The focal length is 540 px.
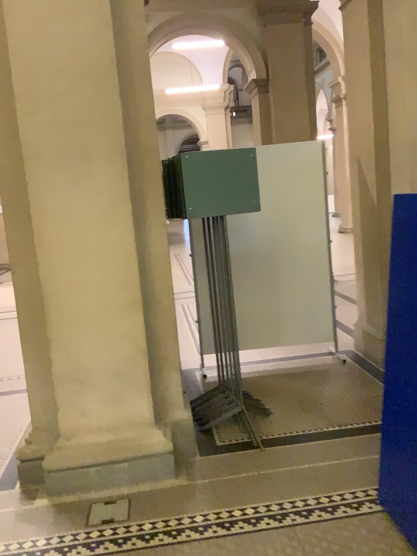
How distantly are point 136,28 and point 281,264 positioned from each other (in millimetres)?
2480

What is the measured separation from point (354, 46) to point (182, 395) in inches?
126

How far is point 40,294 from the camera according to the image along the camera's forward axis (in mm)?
3001

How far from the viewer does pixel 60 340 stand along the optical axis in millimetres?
2927

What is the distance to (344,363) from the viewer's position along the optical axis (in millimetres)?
4722

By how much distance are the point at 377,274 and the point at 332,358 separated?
2.91 feet

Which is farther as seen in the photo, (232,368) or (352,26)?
(352,26)

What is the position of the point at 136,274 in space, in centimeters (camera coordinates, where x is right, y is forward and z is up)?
(-40, 301, 2)

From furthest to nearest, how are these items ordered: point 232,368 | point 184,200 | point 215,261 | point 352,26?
1. point 352,26
2. point 232,368
3. point 215,261
4. point 184,200

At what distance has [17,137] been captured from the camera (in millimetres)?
2790

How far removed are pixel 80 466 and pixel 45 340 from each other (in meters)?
0.72

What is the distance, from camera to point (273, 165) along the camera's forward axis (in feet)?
15.5

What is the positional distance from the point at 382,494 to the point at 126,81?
242 centimetres

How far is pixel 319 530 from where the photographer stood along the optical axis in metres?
2.45

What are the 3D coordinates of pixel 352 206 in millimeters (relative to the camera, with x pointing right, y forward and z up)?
(1273, 4767, 639)

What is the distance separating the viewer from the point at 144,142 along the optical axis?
9.84 ft

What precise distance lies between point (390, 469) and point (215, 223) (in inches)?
69.9

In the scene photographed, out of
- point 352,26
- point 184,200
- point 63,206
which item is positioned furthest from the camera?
point 352,26

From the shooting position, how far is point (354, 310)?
4.81 m

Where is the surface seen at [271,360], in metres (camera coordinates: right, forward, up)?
(0.55, 4.80, -0.73)

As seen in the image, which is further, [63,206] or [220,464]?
[220,464]

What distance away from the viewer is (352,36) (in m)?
4.50

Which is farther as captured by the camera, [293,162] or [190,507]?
[293,162]
